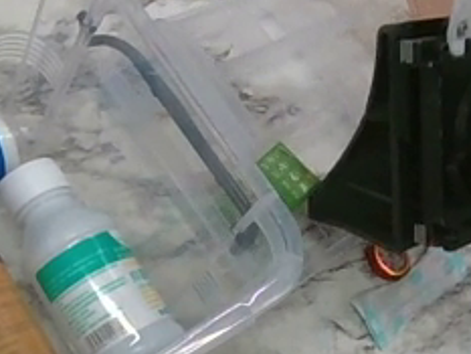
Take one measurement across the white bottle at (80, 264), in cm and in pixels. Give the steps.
True size ≈ 3.9 cm
Edges: (41, 291), (120, 238)
Size in pixels = √((120 - 41)² + (291 - 238)²) = 95 px
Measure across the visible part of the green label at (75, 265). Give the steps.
True size ≈ 3.6 cm
Edges: (41, 285), (119, 241)
Size in pixels = √((119 - 41)² + (285 - 241)²) = 90 px
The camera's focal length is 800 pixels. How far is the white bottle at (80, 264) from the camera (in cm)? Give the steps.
Distance = focal length · true size / size in pixels = 800 · 3.9 / 95 = 32.8 cm
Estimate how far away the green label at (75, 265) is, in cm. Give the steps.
Distance = focal length · true size / size in pixels = 800 · 3.6 / 90 = 32.0 cm
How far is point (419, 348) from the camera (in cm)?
44.5
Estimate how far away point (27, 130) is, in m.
0.388
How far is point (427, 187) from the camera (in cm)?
33.5
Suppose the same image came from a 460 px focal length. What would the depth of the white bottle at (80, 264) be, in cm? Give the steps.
Distance = focal length · true size / size in pixels = 460 · 3.9 / 95 = 18.9 cm
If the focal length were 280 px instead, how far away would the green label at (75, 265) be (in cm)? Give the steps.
Distance = focal length · true size / size in pixels = 280 · 3.6 / 90 = 11.2 cm
